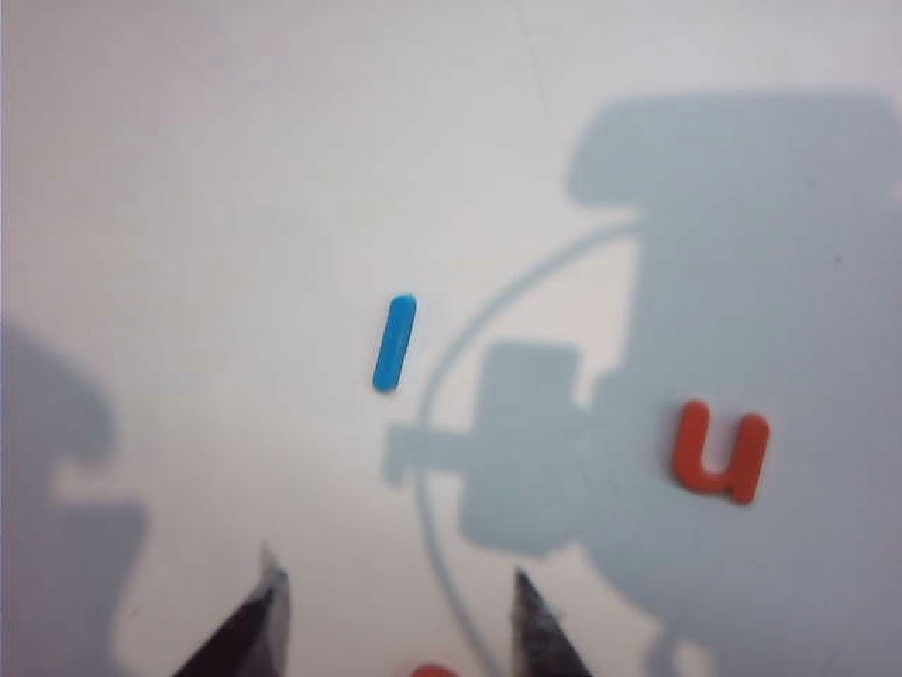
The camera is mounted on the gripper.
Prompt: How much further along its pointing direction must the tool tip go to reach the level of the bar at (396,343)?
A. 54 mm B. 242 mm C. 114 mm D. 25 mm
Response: C

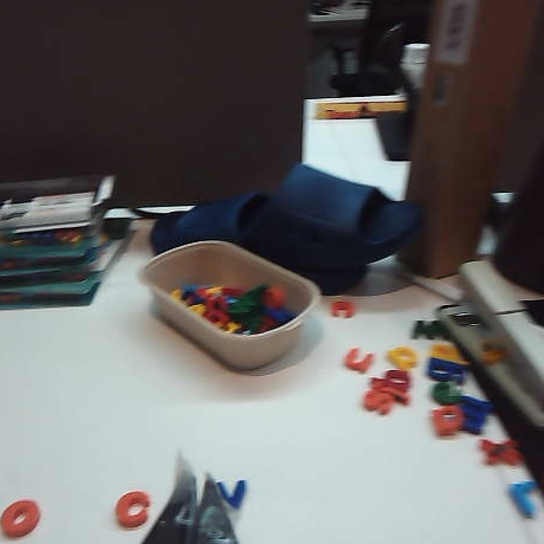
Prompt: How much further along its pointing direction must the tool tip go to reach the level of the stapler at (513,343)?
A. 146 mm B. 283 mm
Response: B

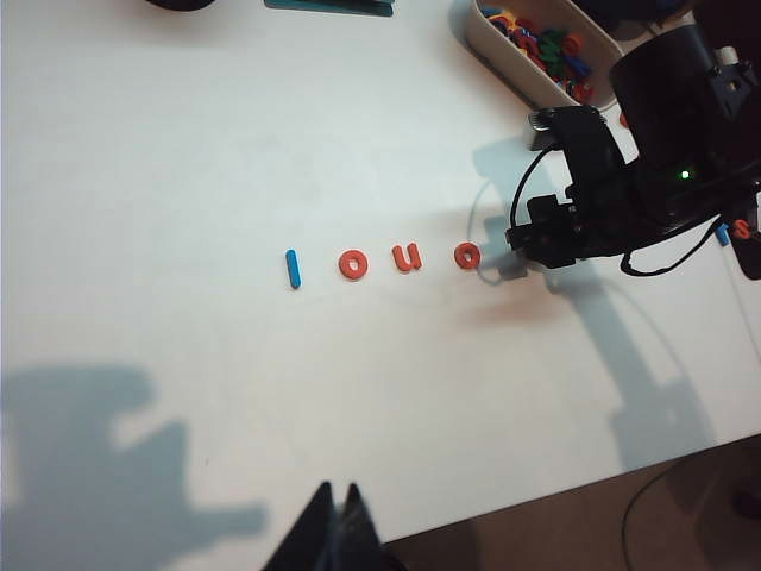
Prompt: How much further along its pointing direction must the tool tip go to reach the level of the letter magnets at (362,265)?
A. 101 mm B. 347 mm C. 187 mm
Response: B

